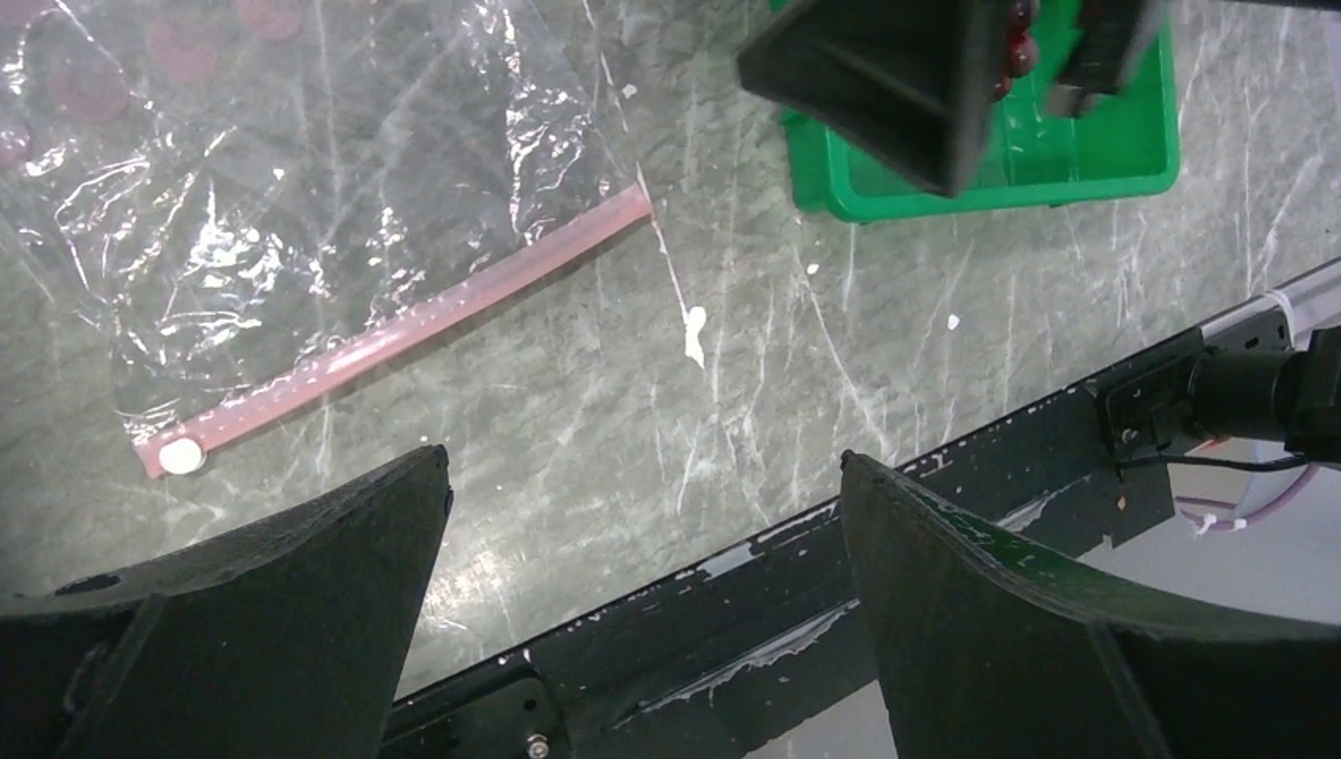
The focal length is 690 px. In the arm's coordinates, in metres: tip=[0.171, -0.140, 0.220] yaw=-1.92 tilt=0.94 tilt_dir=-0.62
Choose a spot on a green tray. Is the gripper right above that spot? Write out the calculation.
Green tray: at (1101, 157)
Spot straight below the gripper: (511, 417)
Offset right in the image ~ 0.371 m
Offset up in the image ~ 0.170 m
Image right, in the arm's axes = (cos(yaw), sin(yaw)) = (cos(-1.92), sin(-1.92)) = (-0.342, -0.940)
Image up, in the arm's axes = (-sin(yaw), cos(yaw)) = (0.940, -0.342)
Move = offset right * image right + offset up * image up = 0.371 * (-0.342, -0.940) + 0.170 * (0.940, -0.342) = (0.033, -0.407) m
New position = tip + move = (0.171, -0.140) + (0.033, -0.407) = (0.204, -0.547) m
Distance to move = sqrt(0.033**2 + (-0.407)**2) = 0.408 m
Lined up (within 0.02 m)? 0.408 >= 0.02, so no
